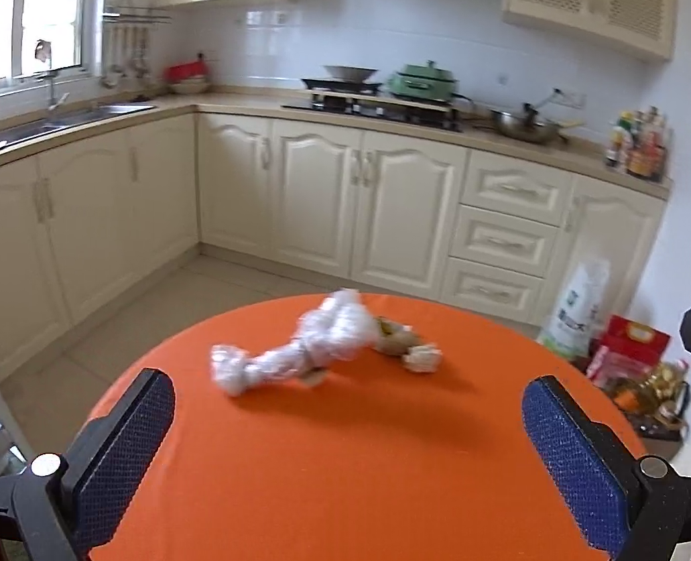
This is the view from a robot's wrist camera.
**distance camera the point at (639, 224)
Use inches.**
~54.5 in

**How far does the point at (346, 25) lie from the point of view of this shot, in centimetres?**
~196.7 cm

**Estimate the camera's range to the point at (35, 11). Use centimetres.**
~137.9 cm

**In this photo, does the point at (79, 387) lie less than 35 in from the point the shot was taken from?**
no

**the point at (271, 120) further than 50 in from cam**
yes

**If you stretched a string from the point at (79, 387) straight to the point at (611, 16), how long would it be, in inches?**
~98.7 in

